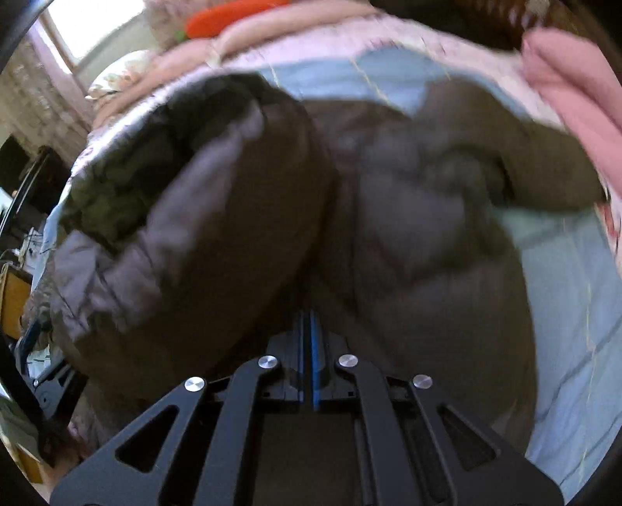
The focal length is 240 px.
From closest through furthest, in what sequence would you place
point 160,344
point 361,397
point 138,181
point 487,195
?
1. point 361,397
2. point 160,344
3. point 487,195
4. point 138,181

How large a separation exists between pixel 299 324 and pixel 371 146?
165 millimetres

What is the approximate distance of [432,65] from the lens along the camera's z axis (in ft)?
1.067

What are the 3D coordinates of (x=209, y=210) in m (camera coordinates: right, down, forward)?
(-0.049, -0.022, 0.112)

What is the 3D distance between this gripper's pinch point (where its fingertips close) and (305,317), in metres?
0.020

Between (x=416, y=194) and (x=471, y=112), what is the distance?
0.438ft

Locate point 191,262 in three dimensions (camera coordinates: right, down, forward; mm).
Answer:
(-57, 4, 109)

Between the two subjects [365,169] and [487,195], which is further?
[365,169]

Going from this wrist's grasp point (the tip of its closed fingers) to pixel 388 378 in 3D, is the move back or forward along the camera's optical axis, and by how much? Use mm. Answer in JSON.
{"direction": "back", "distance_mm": 55}

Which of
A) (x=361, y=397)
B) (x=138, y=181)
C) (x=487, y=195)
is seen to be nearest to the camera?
(x=361, y=397)

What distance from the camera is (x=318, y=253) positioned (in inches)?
6.23

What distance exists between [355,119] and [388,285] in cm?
20.6

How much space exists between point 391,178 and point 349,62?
1.259 feet

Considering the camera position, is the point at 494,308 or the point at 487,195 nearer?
the point at 494,308

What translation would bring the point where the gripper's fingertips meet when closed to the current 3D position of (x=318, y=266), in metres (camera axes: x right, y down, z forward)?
(0.006, -0.028, 0.027)

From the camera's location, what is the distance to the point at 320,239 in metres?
0.160

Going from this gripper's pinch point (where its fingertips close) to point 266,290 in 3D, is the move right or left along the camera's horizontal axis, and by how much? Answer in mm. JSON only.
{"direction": "left", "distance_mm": 25}

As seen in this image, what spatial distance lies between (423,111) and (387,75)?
0.227 metres

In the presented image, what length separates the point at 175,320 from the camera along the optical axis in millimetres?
108

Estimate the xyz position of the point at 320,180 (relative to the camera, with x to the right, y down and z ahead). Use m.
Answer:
(0.009, -0.050, 0.157)

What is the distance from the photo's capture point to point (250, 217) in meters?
0.126

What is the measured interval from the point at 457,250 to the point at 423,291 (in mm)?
32

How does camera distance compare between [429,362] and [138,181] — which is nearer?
[429,362]

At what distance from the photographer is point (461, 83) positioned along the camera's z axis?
0.187 m

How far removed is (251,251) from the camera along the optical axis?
13.0 cm

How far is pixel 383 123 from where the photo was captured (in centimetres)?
22.3

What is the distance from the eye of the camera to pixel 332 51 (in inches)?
16.63
